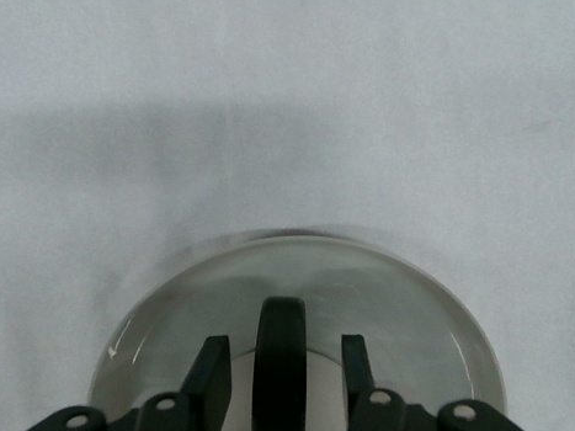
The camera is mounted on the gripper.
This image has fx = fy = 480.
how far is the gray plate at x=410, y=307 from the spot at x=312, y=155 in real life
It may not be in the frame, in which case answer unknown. 81 millimeters.
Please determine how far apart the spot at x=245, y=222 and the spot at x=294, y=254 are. 26 millimeters.
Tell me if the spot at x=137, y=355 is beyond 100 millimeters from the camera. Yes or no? Yes.
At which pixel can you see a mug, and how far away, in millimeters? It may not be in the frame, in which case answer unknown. unknown
